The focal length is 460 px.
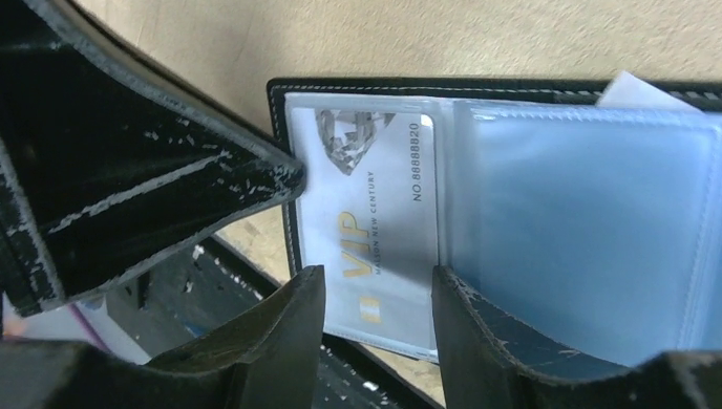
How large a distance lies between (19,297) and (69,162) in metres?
0.033

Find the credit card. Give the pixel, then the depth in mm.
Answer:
(368,214), 155 mm

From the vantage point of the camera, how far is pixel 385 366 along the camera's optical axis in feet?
0.622

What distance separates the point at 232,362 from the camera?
6.7 cm

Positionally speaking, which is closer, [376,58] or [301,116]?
[376,58]

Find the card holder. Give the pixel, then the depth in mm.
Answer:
[600, 202], 106 mm

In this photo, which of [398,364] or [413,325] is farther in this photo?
[398,364]

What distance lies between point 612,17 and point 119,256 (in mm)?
137

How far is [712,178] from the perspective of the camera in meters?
0.092

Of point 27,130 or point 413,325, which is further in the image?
point 413,325

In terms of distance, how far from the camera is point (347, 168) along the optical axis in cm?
15.3

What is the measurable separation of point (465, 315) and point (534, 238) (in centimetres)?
3.6

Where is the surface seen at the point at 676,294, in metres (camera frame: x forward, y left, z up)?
(0.103, -0.074, -0.021)

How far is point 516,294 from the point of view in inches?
4.99

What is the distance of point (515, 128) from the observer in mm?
114

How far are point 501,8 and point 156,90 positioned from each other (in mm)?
86

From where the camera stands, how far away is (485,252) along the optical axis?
130mm

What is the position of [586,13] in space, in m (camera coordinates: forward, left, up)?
(0.100, -0.051, 0.044)

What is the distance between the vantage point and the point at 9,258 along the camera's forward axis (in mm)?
102
